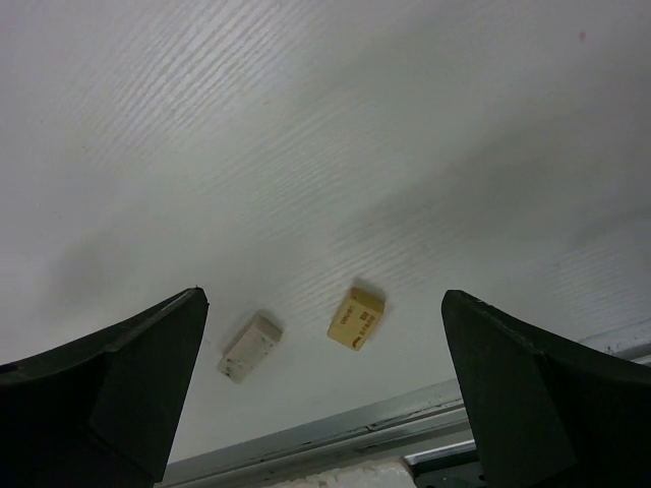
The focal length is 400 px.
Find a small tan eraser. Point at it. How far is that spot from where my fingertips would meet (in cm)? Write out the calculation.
Where the fingertips would meet: at (321, 298), depth ≈ 14.9 cm
Small tan eraser: at (360, 312), depth ≈ 22.4 cm
Forward = object depth − fingertip depth = 22.4 − 14.9 = 7.5 cm
Right of the fingertips ≈ 2.2 cm
Down from the fingertips ≈ 1.8 cm
Total distance = √(forward² + right² + down²) = √(7.5² + 2.2² + 1.8²) = 8.0 cm
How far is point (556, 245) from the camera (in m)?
0.192
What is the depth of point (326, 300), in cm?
23.9
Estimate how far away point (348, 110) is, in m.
0.189
